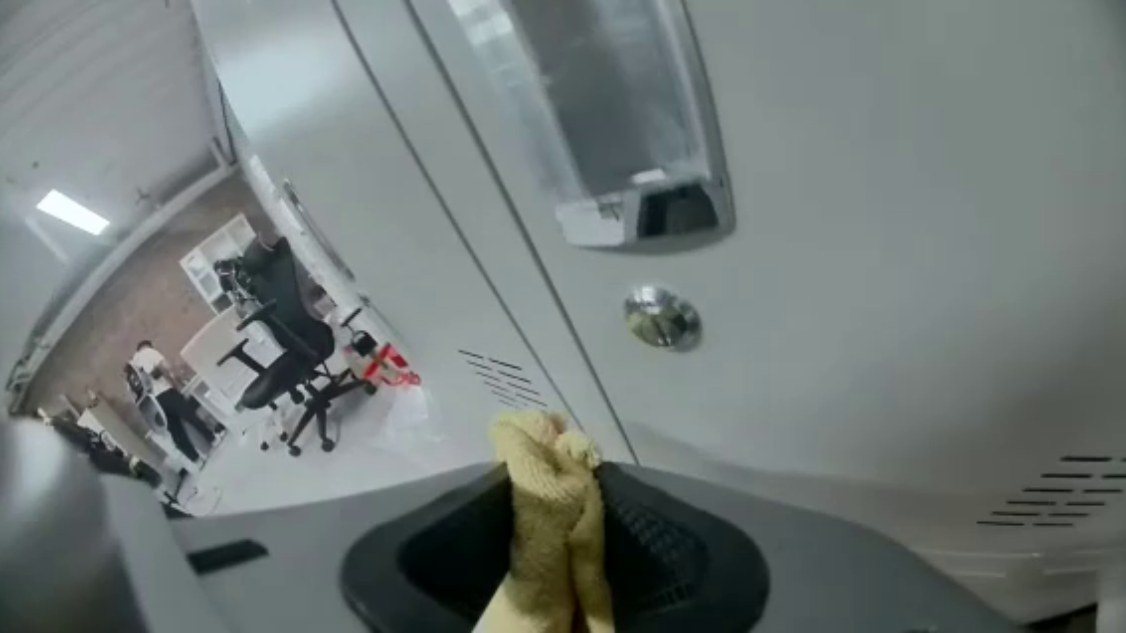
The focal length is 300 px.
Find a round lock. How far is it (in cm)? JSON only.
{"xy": [661, 317], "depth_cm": 8.4}
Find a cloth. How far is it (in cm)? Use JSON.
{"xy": [550, 548], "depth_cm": 8.8}
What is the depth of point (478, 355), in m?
0.188
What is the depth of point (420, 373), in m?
0.361
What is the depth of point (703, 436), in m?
0.113
